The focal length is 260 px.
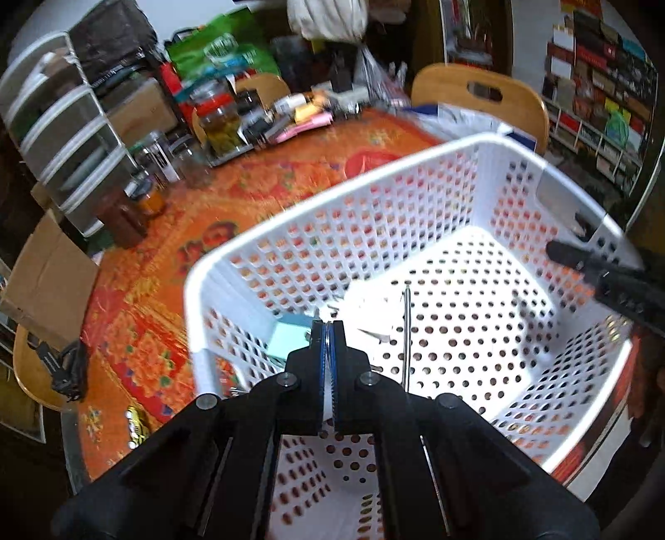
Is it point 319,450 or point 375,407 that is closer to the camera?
point 375,407

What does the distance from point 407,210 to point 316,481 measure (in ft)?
0.766

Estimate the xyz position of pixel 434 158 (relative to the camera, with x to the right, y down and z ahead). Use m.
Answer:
(0.091, -0.086, 0.187)

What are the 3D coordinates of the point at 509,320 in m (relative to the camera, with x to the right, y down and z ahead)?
(0.179, 0.057, 0.196)

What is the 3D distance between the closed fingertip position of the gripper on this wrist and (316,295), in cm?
10.8

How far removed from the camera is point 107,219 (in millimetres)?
373

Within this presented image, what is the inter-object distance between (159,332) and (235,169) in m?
0.363

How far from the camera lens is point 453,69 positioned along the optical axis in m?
0.477

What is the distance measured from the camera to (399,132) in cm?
45.9

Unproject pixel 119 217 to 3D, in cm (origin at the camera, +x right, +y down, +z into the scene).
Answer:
(-41.3, -9.0, 38.4)

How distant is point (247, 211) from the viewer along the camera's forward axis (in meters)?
0.400

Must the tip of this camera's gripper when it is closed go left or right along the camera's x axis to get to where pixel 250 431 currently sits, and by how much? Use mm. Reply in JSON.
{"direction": "left", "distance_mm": 20}

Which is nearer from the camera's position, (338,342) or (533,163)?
(338,342)

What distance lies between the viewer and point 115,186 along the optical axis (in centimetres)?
41.7

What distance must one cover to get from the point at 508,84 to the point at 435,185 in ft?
1.749

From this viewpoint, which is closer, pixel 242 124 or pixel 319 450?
pixel 319 450

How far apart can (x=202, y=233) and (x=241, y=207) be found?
82 millimetres

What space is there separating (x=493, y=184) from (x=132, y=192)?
632 millimetres

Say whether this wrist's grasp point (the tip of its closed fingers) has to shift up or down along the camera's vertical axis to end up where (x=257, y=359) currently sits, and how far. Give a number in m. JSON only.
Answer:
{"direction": "down", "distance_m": 0.043}

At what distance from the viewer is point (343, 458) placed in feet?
0.539

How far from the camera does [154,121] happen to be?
26.49 inches

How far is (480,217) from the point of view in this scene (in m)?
0.255

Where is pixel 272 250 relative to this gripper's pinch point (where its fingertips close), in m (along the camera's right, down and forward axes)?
(-0.038, -0.043, 0.055)

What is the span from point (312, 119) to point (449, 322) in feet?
1.643

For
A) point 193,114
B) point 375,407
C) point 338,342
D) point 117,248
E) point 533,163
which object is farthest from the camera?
point 193,114

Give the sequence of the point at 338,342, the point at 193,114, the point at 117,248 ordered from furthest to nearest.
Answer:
the point at 193,114, the point at 117,248, the point at 338,342

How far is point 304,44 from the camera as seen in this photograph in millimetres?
808
